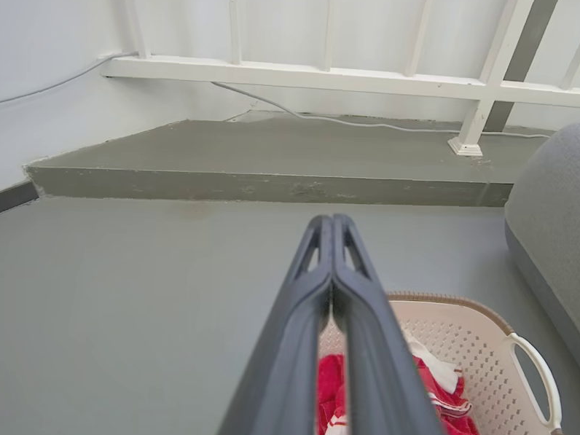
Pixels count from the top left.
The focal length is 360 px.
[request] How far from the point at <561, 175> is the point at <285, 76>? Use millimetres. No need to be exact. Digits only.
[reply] 545
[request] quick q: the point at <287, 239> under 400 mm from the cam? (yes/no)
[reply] No.
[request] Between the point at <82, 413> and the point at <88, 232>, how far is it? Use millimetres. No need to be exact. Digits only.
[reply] 351
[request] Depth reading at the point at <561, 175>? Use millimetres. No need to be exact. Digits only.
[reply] 499
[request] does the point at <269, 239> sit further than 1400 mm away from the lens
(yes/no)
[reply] No.
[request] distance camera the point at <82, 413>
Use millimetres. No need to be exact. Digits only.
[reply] 469
